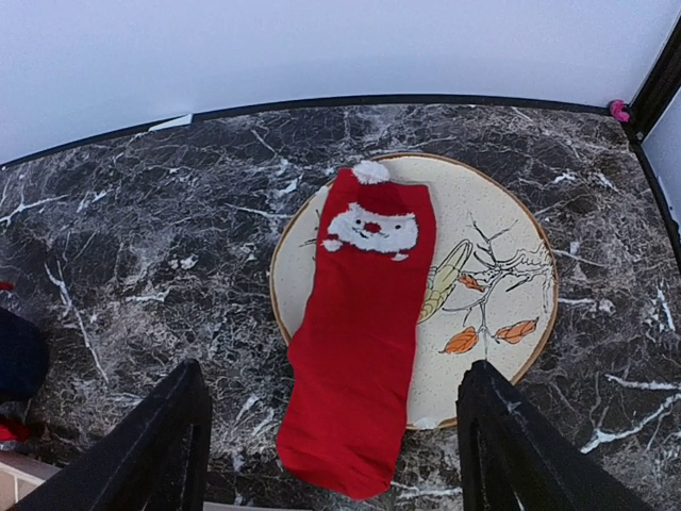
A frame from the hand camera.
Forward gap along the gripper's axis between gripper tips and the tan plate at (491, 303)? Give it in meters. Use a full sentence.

Projected onto the approach axis, the distance from the fingertips to the tan plate at (491, 303) comes to 0.130 meters.

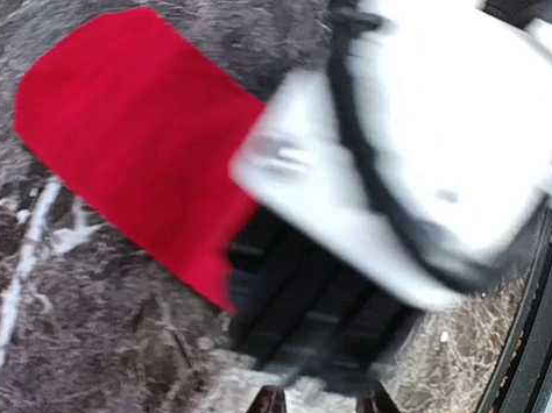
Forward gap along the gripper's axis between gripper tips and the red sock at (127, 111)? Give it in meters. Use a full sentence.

Projected onto the approach axis, the distance from the fingertips to the red sock at (127, 111) comes to 0.086 meters.

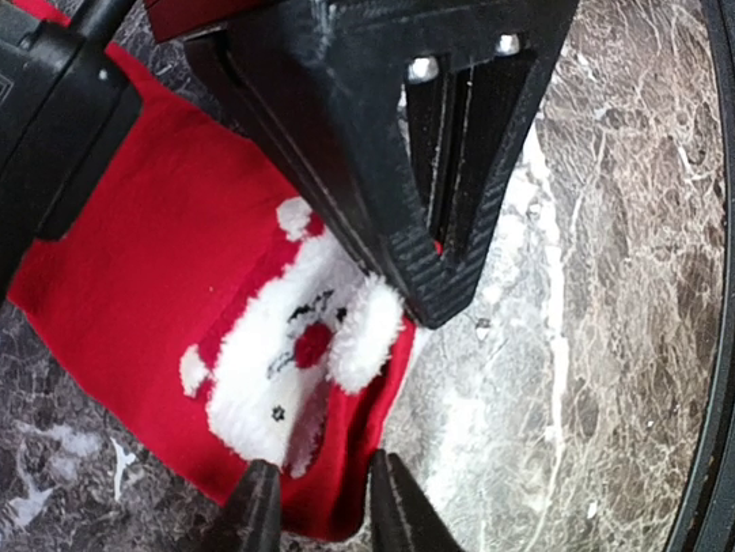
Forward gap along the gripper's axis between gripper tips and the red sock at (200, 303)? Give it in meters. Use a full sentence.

Projected onto the approach axis, the distance from the fingertips to the red sock at (200, 303) comes to 0.032 meters.

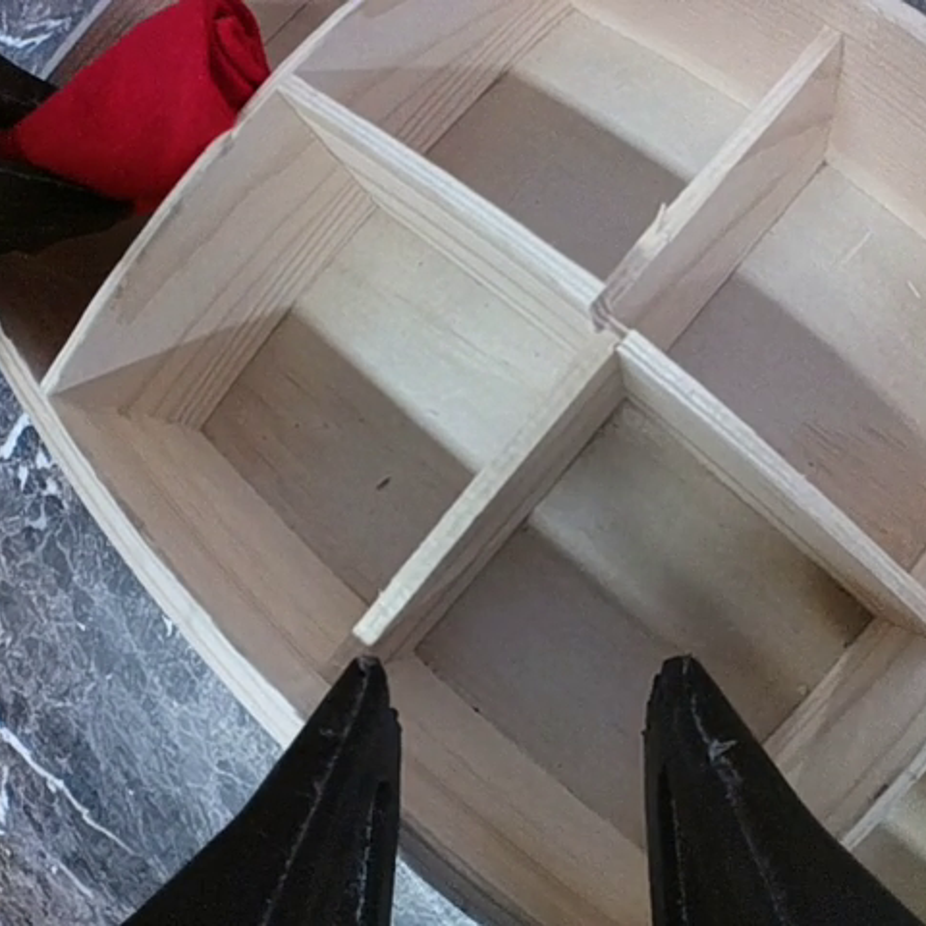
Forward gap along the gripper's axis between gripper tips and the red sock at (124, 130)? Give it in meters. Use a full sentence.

Projected onto the approach axis, the distance from the fingertips to the red sock at (124, 130) comes to 0.063 meters.

